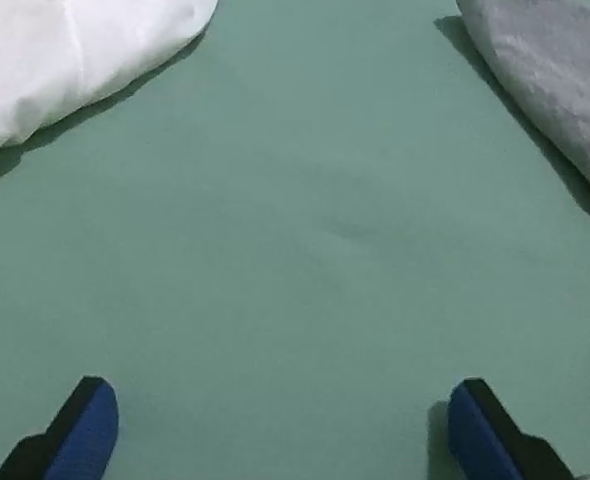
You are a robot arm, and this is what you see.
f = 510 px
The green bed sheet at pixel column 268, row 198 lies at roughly 16.7cm from the camera.
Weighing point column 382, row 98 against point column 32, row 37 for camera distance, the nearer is point column 32, row 37.
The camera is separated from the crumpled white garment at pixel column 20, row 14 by 17.6cm.
